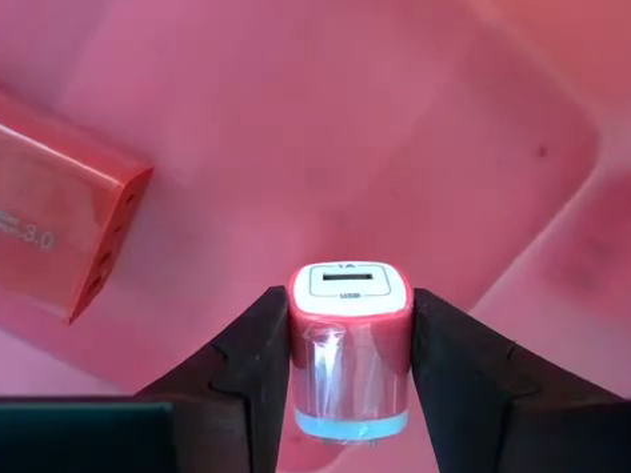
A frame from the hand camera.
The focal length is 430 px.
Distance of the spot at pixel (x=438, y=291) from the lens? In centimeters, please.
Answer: Looks like 14.8 cm.
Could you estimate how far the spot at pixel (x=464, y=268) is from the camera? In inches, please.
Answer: I'd say 5.7 in.
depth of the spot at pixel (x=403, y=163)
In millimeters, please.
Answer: Roughly 133 mm.
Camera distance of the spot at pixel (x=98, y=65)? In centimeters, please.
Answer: Maybe 11.8 cm.
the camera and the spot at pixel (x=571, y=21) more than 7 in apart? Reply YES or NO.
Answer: NO
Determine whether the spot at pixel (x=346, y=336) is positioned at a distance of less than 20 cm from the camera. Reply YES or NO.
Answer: YES
